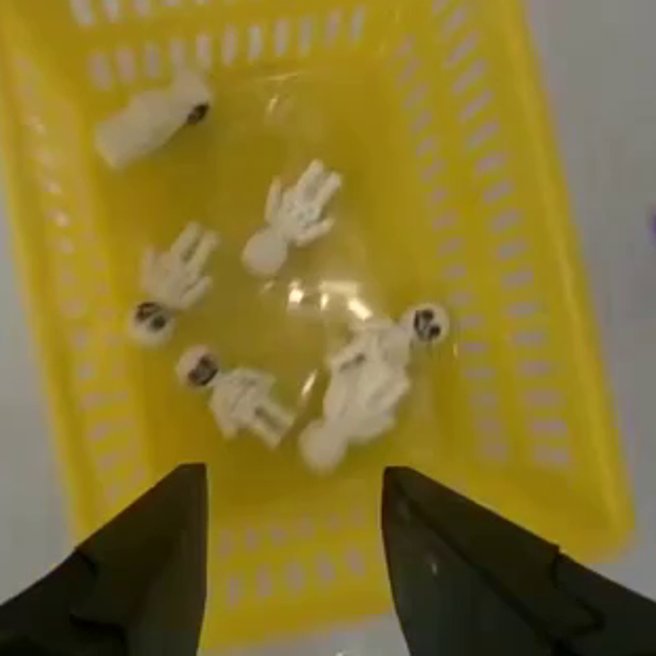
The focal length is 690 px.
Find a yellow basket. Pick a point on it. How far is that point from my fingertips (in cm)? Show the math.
Where the fingertips would meet: at (299, 495), depth ≈ 11.0 cm
Yellow basket: at (401, 64), depth ≈ 18.3 cm
Forward = object depth - fingertip depth = 18.3 - 11.0 = 7.3 cm
Right of the fingertips ≈ 3.5 cm
Down from the fingertips ≈ -10.3 cm
Distance = √(forward² + right² + down²) = √(7.3² + 3.5² + (-10.3)²) = 13.1 cm
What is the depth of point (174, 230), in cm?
18.8
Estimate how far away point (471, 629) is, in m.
0.075
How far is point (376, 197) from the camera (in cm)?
19.1
